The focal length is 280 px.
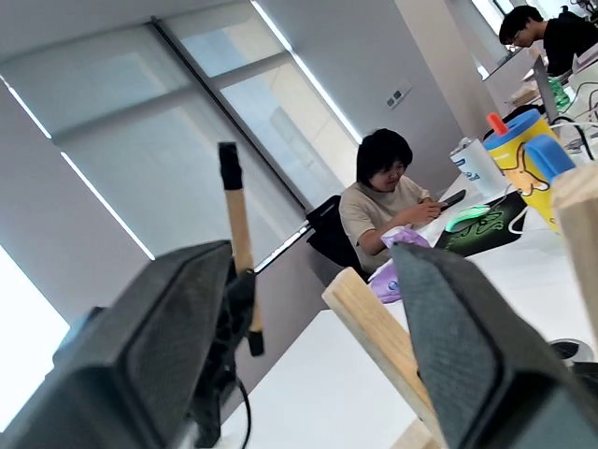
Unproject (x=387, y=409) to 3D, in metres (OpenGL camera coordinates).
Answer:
(0.125, -0.249, -0.418)

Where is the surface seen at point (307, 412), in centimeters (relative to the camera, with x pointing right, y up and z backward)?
(1.1, -33.3, -54.8)

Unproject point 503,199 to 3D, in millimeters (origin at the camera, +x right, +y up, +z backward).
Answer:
(533, 105, -754)

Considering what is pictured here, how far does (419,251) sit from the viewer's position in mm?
79

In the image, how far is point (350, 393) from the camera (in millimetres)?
505

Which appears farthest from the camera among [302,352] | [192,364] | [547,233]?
[302,352]

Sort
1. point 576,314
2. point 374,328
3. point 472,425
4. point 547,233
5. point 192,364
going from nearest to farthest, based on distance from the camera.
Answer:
point 472,425
point 192,364
point 374,328
point 576,314
point 547,233

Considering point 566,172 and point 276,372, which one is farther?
point 276,372

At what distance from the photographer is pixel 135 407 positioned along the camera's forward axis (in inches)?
2.42

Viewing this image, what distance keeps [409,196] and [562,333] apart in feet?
3.58

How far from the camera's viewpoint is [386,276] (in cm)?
68.6

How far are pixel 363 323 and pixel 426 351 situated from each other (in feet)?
0.53

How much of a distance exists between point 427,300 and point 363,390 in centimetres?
49.0

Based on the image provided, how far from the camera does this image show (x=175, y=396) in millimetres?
73

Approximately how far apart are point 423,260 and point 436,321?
1.5cm

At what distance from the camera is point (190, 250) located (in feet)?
0.27

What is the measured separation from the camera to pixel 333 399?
52.4cm

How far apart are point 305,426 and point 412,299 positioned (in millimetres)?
546

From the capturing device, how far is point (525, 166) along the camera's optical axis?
429 mm

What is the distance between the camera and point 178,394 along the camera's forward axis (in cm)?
7.4

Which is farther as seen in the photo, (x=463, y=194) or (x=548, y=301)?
(x=463, y=194)

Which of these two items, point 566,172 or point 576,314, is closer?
point 566,172
